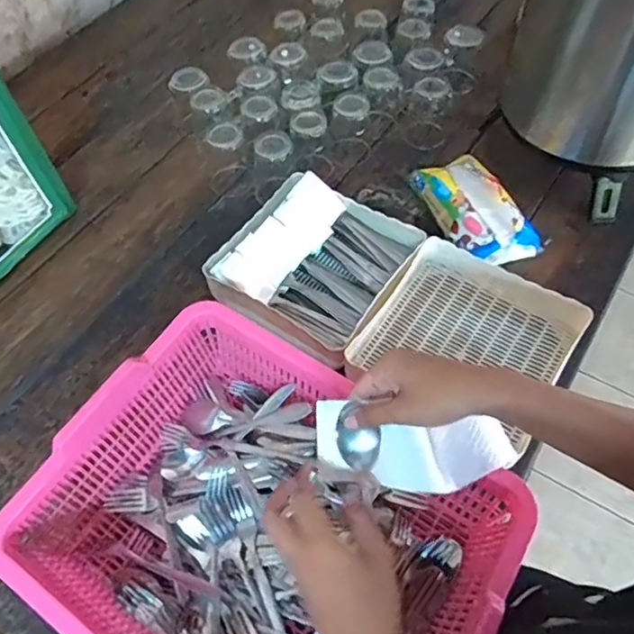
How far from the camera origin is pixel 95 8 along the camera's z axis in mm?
1129

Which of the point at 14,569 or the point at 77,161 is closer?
the point at 14,569

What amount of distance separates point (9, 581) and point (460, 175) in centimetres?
68.3

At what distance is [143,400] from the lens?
22.92 inches

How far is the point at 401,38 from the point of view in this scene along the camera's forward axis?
0.88 meters

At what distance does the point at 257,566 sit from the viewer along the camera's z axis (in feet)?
1.78

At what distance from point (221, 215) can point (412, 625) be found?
0.58 m

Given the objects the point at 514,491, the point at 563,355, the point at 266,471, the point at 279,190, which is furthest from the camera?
the point at 279,190

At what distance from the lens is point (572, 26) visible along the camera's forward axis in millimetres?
629

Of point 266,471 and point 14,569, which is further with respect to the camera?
point 266,471

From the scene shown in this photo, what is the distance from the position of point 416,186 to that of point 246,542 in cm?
52.6

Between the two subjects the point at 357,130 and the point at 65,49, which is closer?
the point at 357,130

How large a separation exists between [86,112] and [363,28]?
0.50 metres

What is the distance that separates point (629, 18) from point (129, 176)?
27.29 inches

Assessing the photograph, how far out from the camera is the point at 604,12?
0.59m

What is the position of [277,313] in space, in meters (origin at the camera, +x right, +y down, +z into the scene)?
(-0.048, -0.004, 0.675)

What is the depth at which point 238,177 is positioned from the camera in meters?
0.86

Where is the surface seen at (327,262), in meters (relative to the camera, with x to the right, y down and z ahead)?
(0.013, -0.074, 0.761)

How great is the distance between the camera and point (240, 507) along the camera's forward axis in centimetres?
56.5

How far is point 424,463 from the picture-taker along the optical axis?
1.578ft

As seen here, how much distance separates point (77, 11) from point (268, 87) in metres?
0.56

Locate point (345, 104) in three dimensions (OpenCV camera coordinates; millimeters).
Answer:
(41, -309, 810)

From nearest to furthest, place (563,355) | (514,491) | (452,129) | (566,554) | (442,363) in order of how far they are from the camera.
(442,363), (514,491), (563,355), (452,129), (566,554)
